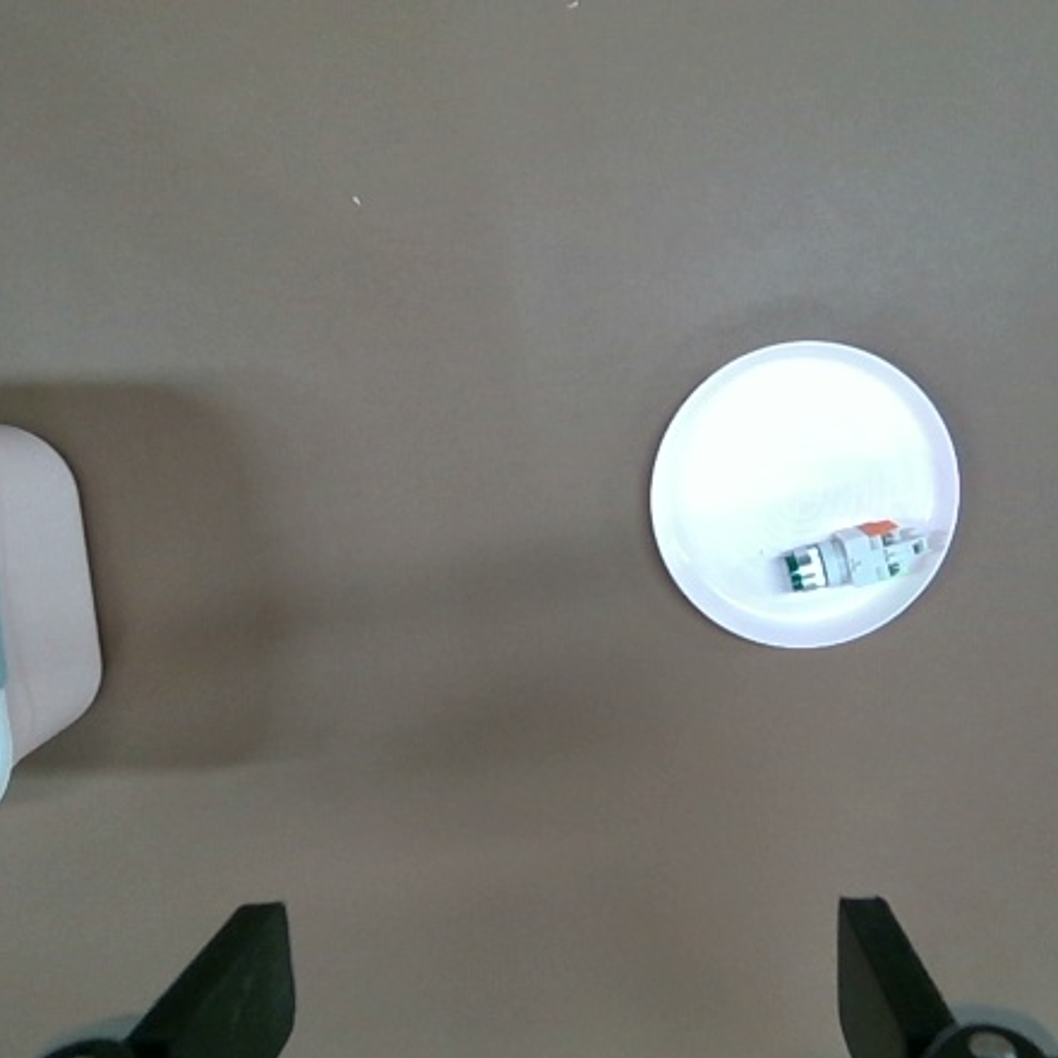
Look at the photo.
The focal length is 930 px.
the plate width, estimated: 18.6 cm
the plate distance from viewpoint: 56.5 cm
